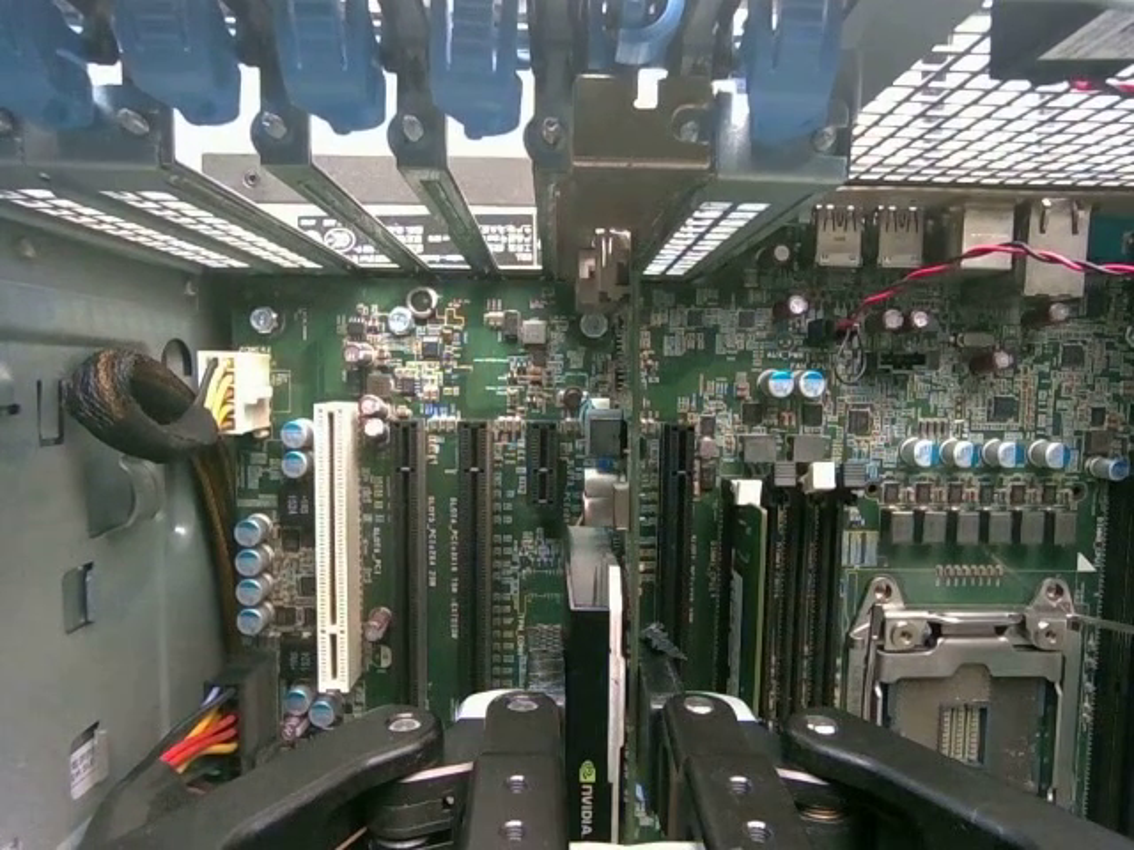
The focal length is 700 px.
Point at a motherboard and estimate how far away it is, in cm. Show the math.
Location: (847, 505)
Opposite edges: (237, 560), (1107, 506)
Apparent size = sqrt((1107 - 237)^2 + (560 - 506)^2) = 872 px
Actual size: about 27.3 cm
Distance from the camera = focal length * actual size / apparent size = 700 * 27.3 / 872 = 21.9 cm
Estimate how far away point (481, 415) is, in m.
0.215
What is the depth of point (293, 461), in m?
0.208
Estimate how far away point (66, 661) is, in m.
0.153
